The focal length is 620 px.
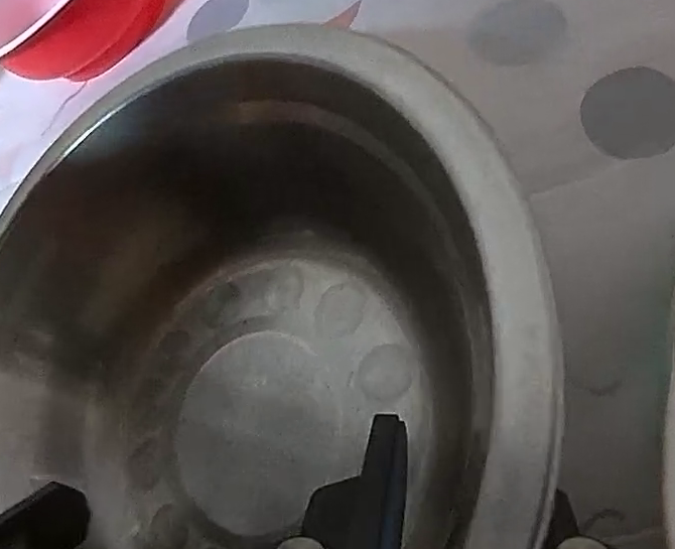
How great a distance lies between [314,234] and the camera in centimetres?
14.5

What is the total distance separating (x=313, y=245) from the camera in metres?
0.15

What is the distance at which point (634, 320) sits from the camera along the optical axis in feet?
0.40

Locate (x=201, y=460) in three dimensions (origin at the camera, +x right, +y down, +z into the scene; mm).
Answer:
(-34, 45, 145)

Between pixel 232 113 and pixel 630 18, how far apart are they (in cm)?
11.1

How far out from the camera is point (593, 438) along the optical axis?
11.6cm

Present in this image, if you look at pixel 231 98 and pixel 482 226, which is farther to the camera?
pixel 231 98

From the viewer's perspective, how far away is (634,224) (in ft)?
0.42

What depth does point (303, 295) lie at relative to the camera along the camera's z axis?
0.481ft

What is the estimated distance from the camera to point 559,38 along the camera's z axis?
155 mm

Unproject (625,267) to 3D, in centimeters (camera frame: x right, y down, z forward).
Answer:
(6.3, -0.1, 12.5)

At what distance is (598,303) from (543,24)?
0.09 meters

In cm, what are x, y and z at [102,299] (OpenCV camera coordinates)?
(-6.6, 0.7, 16.3)

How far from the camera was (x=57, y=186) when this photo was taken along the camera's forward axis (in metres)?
0.15

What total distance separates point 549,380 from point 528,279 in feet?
0.05

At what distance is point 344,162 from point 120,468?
0.327 ft

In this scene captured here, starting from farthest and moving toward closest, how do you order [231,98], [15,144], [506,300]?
[15,144] → [231,98] → [506,300]

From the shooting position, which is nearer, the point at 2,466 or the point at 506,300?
the point at 506,300

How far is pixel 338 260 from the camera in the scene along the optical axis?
14.4 centimetres

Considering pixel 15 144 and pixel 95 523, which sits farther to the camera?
pixel 15 144

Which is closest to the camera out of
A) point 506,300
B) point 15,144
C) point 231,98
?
point 506,300

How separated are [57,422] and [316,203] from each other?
3.76 inches

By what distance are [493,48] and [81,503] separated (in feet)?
0.54
